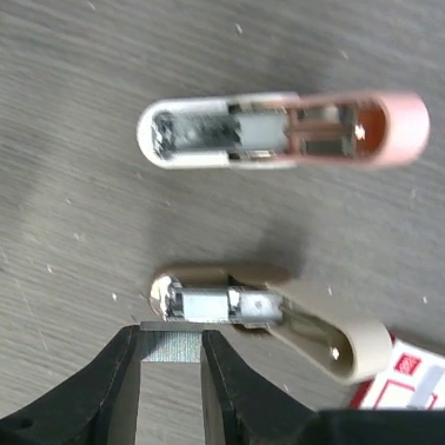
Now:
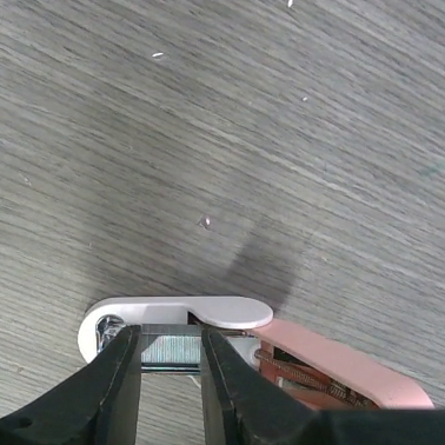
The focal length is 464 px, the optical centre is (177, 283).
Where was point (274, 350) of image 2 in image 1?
[297, 113]
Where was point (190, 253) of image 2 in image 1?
[226, 60]
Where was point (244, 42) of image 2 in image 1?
out of view
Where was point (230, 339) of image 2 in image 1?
[260, 115]
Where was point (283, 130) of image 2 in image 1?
out of view
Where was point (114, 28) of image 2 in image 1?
out of view
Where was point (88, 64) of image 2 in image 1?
out of view
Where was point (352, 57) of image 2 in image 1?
out of view
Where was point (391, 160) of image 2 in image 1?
out of view
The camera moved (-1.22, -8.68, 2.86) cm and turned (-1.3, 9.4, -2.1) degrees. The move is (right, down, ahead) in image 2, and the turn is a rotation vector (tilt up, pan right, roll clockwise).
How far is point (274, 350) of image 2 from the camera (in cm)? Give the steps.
Match in image 1: (297, 113)
Lens distortion: small
With the camera's turn undone = (297, 113) rotated by (1.3, -9.4, 2.1) degrees = (225, 109)
Shift in y = 109 - 350 = -241 px
Pixels from centre = 109 - 283 = -174 px
Depth = (focal length * move down - pixels from centre * move ahead) / shift = (464 * (-8.68) - (-174) * 2.86) / (-241) = (-4027.52 - (-497.64)) / (-241) = -3529.88 / (-241) = 14.6 cm
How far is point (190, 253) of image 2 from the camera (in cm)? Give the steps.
Match in image 1: (226, 60)
Lens distortion: small
With the camera's turn undone = (226, 60) rotated by (1.3, -9.4, 2.1) degrees = (158, 49)
Shift in y = 49 - 253 = -204 px
Pixels from centre = 49 - 283 = -234 px
Depth = (focal length * move down - pixels from centre * move ahead) / shift = (464 * (-8.68) - (-234) * 2.86) / (-204) = (-4027.52 - (-669.24)) / (-204) = -3358.28 / (-204) = 16.5 cm
